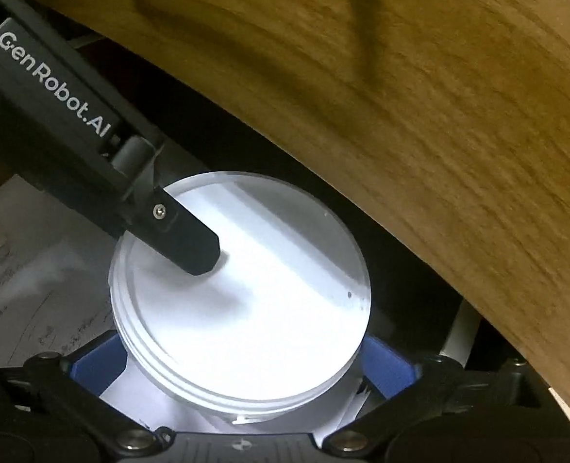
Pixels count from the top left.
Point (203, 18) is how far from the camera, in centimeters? Roughly 10.0 centimeters
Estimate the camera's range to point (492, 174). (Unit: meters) Roughly 0.077 meters
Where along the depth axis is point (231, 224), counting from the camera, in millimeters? Roughly 149 millimeters
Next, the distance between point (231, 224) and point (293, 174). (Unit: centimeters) Roughly 12.4 centimeters
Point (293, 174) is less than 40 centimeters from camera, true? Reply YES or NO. YES
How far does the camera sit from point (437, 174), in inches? Roughly 3.4 inches
